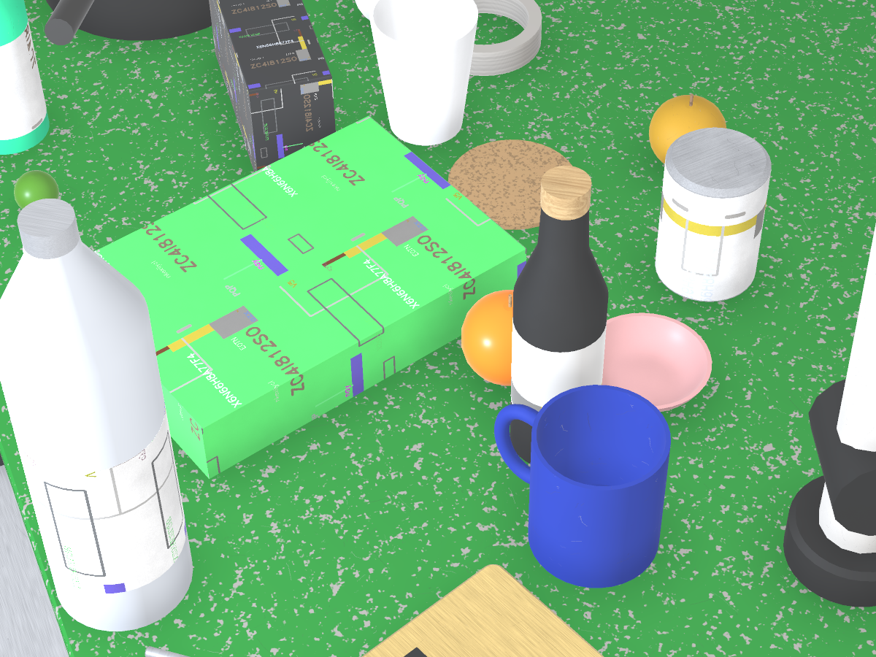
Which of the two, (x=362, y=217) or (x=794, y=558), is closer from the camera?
(x=794, y=558)

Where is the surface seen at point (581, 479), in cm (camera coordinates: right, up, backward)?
(9.5, -10.0, -124.9)

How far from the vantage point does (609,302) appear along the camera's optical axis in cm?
137.6

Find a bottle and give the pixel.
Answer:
(92, 428)

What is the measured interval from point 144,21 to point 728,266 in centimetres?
55.8

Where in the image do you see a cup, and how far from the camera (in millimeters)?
(424, 71), 1435 millimeters

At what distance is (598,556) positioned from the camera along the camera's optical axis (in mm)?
1174

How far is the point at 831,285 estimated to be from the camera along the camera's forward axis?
1386 mm

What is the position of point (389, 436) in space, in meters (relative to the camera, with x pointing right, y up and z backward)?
(-0.033, -0.074, -1.289)

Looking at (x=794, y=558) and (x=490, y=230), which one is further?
(x=490, y=230)

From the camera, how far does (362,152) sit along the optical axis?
4.644ft

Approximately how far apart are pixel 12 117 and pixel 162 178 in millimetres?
127

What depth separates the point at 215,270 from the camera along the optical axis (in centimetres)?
132.9

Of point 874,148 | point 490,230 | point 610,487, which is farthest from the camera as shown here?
point 874,148

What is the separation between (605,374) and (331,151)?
276 mm

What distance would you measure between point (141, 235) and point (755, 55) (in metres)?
0.553

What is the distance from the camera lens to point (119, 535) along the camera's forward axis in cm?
111.3

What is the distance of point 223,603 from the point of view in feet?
3.915

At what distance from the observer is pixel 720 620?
1180 mm
